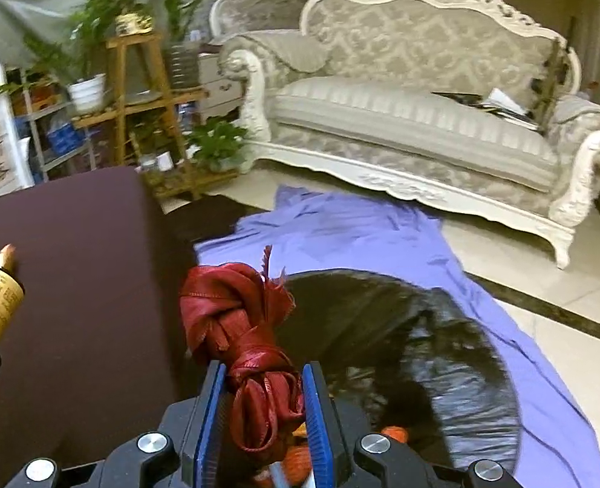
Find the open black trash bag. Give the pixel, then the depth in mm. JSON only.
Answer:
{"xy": [434, 350], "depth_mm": 327}

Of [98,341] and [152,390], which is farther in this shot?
[98,341]

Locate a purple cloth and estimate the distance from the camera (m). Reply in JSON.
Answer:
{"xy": [537, 405], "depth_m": 0.802}

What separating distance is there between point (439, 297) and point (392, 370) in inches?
3.50

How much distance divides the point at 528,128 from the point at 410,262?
2.588 feet

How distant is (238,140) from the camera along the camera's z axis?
5.228 ft

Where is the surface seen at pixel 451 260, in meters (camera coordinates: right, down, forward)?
(0.563, 0.049, 1.307)

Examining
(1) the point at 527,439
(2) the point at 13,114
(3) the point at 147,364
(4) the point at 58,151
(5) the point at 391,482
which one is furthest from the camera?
(4) the point at 58,151

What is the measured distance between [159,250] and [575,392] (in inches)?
46.62

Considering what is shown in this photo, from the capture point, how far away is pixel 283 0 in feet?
10.895

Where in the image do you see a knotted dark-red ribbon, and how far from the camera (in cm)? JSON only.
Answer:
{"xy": [247, 326], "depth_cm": 12.1}

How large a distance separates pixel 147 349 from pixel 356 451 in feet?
0.506

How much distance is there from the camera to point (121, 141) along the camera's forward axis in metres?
1.281

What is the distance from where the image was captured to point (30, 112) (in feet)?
3.737

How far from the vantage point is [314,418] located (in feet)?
0.289

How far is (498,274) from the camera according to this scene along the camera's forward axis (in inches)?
50.56

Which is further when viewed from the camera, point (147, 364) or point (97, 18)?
point (97, 18)

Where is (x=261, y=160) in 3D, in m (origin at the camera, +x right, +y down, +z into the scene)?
(-0.199, -0.447, 1.958)

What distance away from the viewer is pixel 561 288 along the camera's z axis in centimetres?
123.5

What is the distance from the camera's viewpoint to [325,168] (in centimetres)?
165.7
